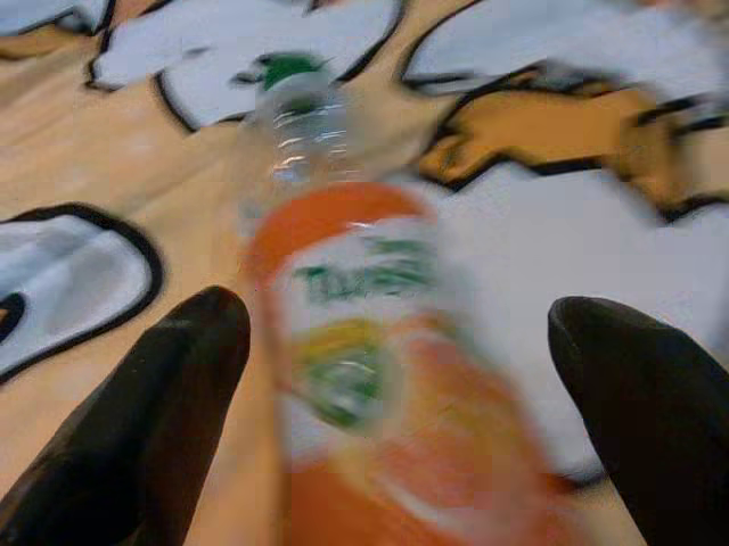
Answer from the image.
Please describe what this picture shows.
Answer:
A blurry bottle with an orange and white label lies between two dark gripper fingers on a light orange fabric printed with white and orange cartoon shapes outlined in black.
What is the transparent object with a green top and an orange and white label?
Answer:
A plastic bottle.
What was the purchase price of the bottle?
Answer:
The photo cannot show that.
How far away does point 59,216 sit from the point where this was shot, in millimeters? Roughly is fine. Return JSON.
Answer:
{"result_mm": 169}
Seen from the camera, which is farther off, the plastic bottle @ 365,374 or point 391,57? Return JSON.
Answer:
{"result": "point 391,57"}
